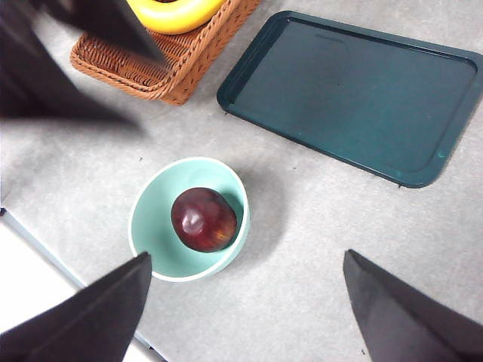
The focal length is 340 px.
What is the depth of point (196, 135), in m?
0.419
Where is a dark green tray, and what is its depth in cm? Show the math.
Location: (355, 94)
Opposite edges: (252, 42), (464, 129)
Apparent span = √((464 − 252)² + (129 − 42)²) = 229 px
Real span ≈ 26.9 cm
Depth = focal length × real span / apparent span = 340 × 26.9 / 229 = 39.9 cm
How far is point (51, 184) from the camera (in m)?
0.456
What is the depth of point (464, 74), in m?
0.346
